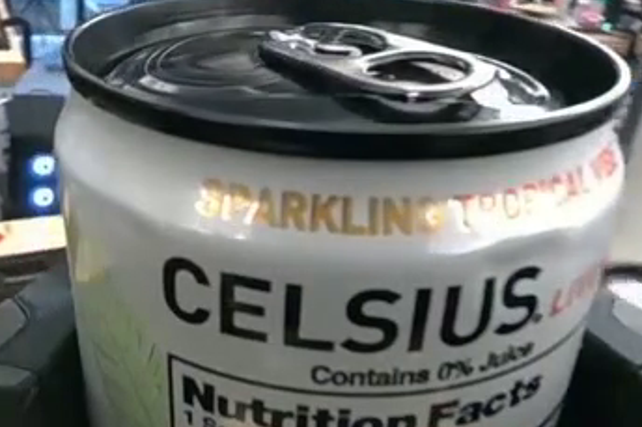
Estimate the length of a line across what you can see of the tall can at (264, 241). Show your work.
Physical size ≈ 5.5 cm
Opposite edges: (69, 241), (609, 241)
Apparent size = 609 - 69 = 540 px
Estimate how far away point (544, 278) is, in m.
0.058
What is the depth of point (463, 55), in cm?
7.6
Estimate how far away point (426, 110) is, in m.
0.063
